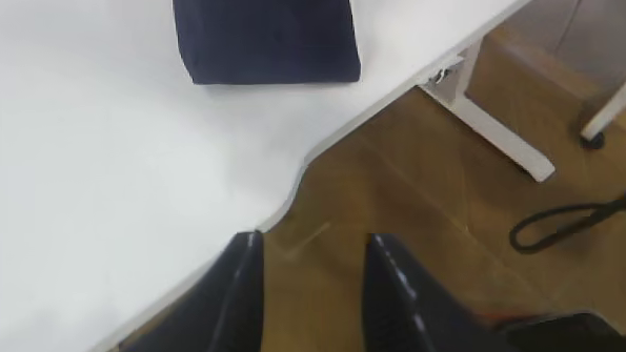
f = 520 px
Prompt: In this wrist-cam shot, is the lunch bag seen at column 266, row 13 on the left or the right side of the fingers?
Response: From what I can see, left.

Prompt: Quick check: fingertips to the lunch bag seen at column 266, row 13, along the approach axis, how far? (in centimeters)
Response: I'd say 29.6 centimeters.

